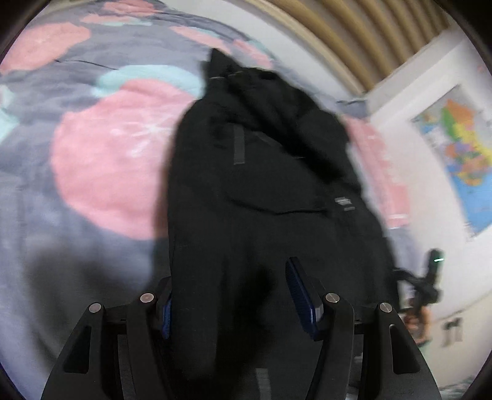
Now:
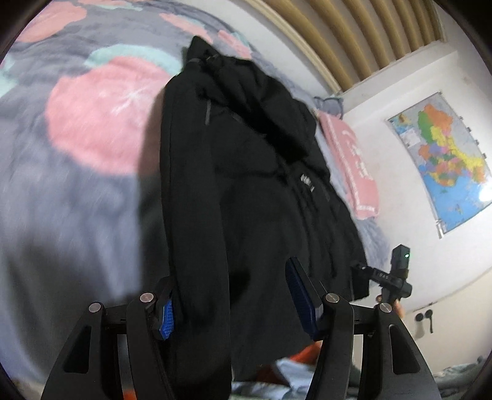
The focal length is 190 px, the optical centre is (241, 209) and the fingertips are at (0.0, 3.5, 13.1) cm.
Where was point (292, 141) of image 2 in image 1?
[331, 162]
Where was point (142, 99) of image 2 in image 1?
[164, 132]
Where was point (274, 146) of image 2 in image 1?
[311, 169]
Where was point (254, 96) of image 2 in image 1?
[286, 115]
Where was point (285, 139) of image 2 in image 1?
[324, 161]
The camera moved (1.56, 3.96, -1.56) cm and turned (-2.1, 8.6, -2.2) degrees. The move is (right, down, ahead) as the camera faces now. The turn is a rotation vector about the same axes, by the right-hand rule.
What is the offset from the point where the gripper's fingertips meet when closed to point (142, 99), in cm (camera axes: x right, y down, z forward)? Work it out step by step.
Same point in image 1: (164, 132)
Lens distortion: too large to triangulate
Estimated depth ~ 17.3 cm
Right of the camera ~ -11.7 cm
Down from the camera ~ -12.9 cm
From the fingertips = (right, down, depth) - fingertips = (-11.7, -12.9, 17.3) - (0.0, 3.5, 13.1) = (-11.7, -16.4, 4.2) cm
Is that point where the fingertips would close? no
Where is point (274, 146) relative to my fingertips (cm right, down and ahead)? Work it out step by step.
Same point in image 1: (311, 169)
Lens distortion: small
Corrected for the turn = (311, 169) rotated by (2.1, -8.6, 2.2) degrees = (282, 166)
Parallax in y = 166 - 146 = 20 px
Pixels from centre = 166 - 209 = -43 px
Depth = (focal length * move down - pixels from centre * move ahead) / parallax = (190 * 3.96 - (-43) * (-1.56)) / 20 = (752.4 - 67.08) / 20 = 685.32 / 20 = 34.3 cm
Right of the camera ~ 6.1 cm
Down from the camera ~ -11.8 cm
From the fingertips = (right, down, depth) - fingertips = (6.1, -11.8, 34.3) - (0.0, 3.5, 13.1) = (6.1, -15.3, 21.2) cm
Is that point where the fingertips would close? no
